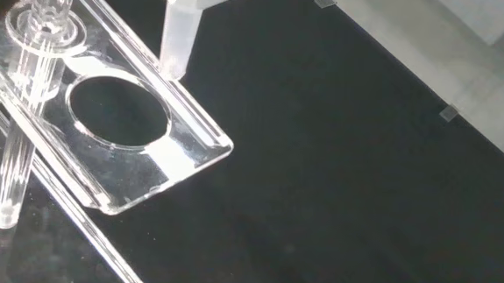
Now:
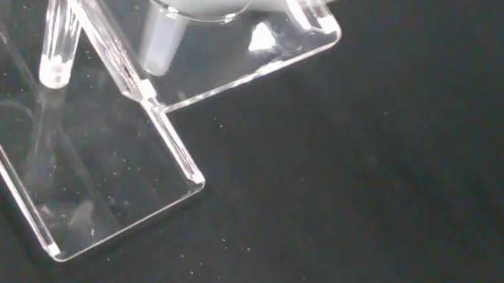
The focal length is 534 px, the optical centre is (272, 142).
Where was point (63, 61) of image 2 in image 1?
[13, 204]
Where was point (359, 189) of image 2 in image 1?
[282, 276]
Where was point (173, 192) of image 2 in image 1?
out of view
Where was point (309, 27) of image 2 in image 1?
[211, 144]
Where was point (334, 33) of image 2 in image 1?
[228, 146]
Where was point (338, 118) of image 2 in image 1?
[255, 219]
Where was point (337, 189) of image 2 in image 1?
[263, 279]
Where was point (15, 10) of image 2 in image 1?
out of view
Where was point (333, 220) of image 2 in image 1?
out of view
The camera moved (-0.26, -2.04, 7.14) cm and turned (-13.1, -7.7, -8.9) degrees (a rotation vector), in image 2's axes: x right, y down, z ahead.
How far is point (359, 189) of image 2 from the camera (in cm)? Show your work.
Same point in image 1: (282, 276)
Lens distortion: small
With the camera's turn undone = (282, 276) rotated by (13.1, 7.7, 8.9) degrees = (342, 158)
Shift in y = 158 − 189 = -31 px
Pixels from centre = 158 − 142 = 16 px
Depth = (focal length × move down − pixels from centre × move ahead) ÷ shift = (534 × (-2.04) − 16 × 7.14) ÷ (-31) = (-1089.36 − 114.24) ÷ (-31) = -1203.6 ÷ (-31) = 38.8 cm
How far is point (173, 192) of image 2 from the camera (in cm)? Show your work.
Same point in image 1: out of view, so can't triangulate
Depth by eye ≈ 32.0 cm
